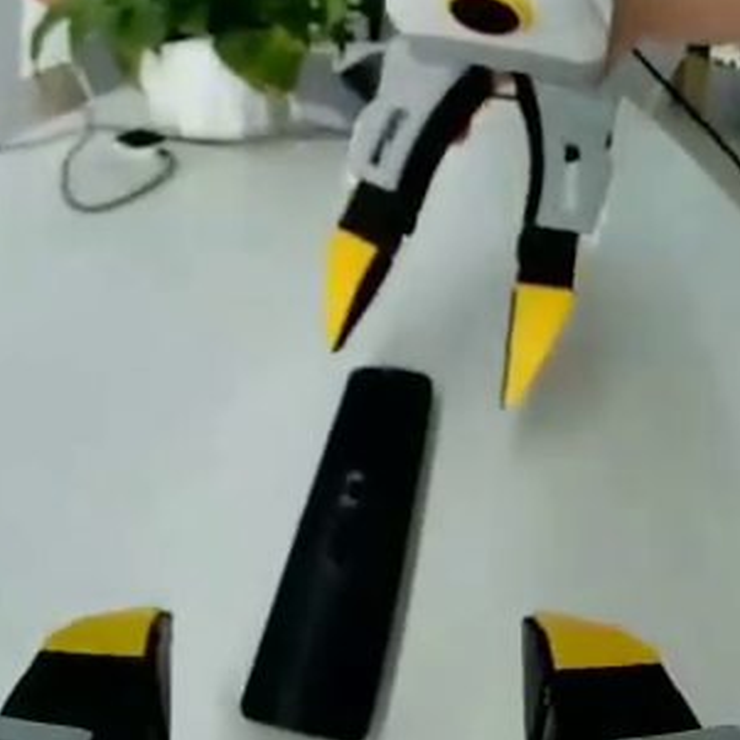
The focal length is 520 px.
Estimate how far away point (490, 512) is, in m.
0.18
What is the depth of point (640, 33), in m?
0.18
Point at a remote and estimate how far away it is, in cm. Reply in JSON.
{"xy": [342, 547], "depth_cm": 16.6}
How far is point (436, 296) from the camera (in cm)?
29.4
